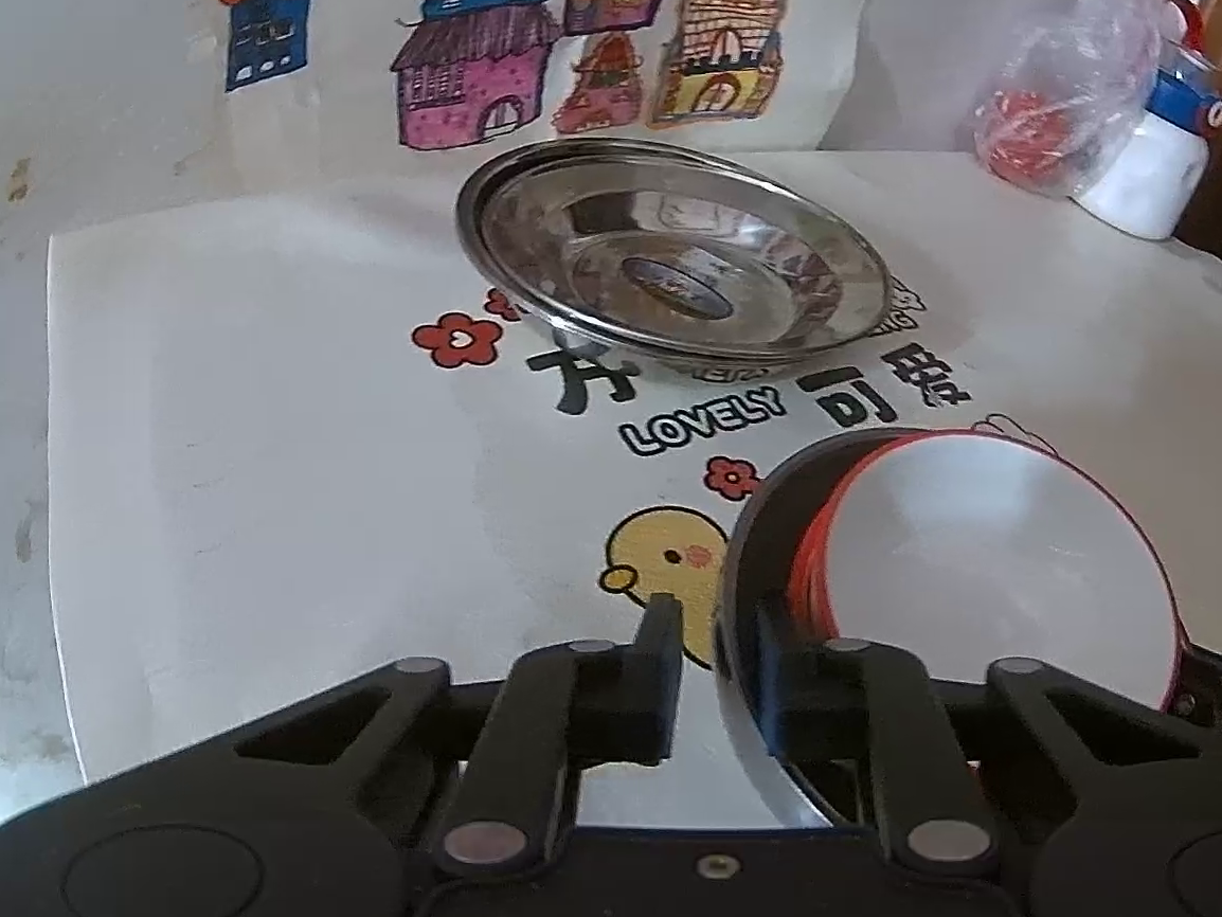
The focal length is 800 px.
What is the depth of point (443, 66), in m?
0.320
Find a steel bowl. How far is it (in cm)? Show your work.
Pixel: (653, 250)
Opposite edges: (458, 198), (883, 315)
Apparent size = √((883 - 458)² + (315 - 198)²) = 441 px
Actual size ≈ 16.4 cm
Distance from the camera = focal length × actual size / apparent size = 800 × 16.4 / 441 = 29.8 cm
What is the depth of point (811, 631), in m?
0.144
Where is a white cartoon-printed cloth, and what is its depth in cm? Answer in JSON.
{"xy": [324, 461], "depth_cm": 21.4}
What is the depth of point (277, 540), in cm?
19.0
